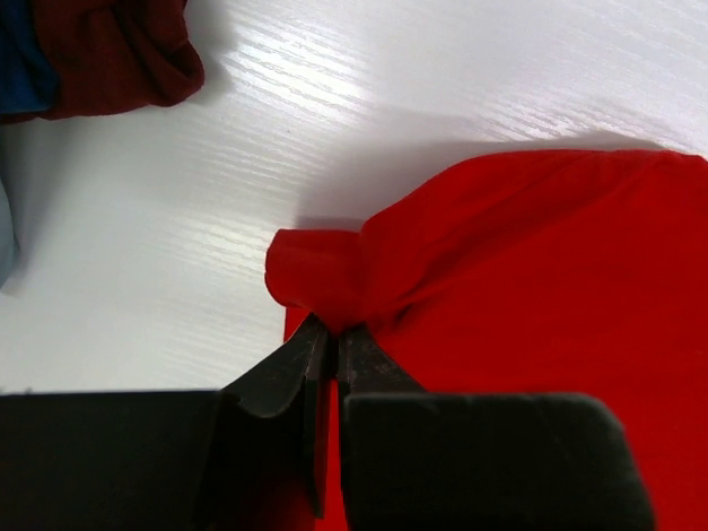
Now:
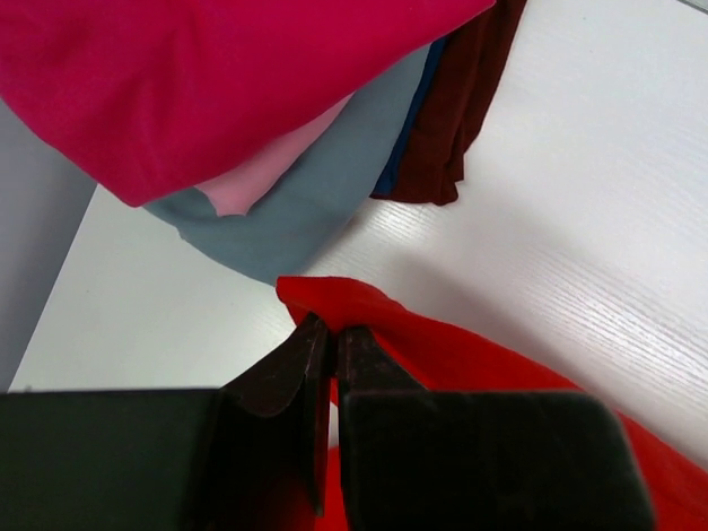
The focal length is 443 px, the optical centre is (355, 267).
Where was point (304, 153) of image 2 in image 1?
out of view
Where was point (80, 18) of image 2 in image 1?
out of view
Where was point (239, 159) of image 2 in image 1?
out of view
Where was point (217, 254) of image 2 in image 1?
out of view
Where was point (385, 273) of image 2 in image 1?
[147, 245]
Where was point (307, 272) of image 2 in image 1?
[26, 270]
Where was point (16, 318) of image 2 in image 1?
out of view
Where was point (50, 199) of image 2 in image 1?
out of view
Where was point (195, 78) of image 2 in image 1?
out of view
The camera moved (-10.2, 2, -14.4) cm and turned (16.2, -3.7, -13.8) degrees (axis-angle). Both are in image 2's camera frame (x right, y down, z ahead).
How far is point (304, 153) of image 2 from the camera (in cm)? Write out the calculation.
Same point in image 1: out of view, so can't triangulate
Depth by eye ≈ 26.7 cm
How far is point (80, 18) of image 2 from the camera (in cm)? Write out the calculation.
Same point in image 1: out of view, so can't triangulate
Depth by eye ≈ 20.1 cm
